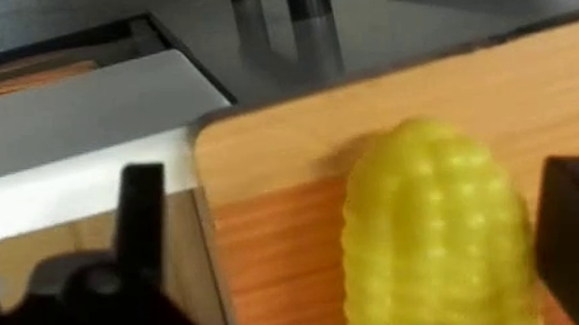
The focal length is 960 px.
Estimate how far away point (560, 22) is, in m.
0.189
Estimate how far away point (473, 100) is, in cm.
18.8
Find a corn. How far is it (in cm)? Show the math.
Location: (438, 248)
Endpoints: (345, 280), (531, 264)
Size in pixels = sqrt((531 - 345)^2 + (280 - 264)^2) = 187 px
True size ≈ 3.1 cm
Distance from the camera = focal length * true size / size in pixels = 960 * 3.1 / 187 = 15.9 cm
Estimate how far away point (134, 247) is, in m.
0.132
